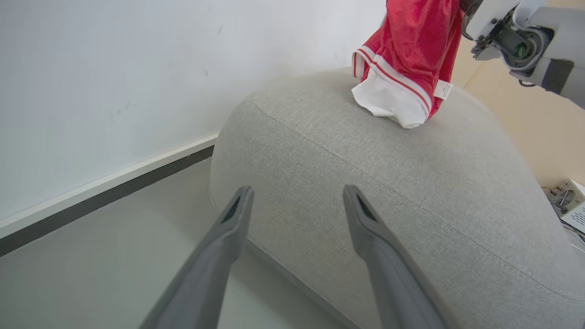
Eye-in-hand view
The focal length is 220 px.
the spot at pixel x=248, y=124 z-depth (millimeters): 326
seat position in the image: x=365, y=151
depth reading for the spot at pixel x=529, y=292 (millimeters): 225
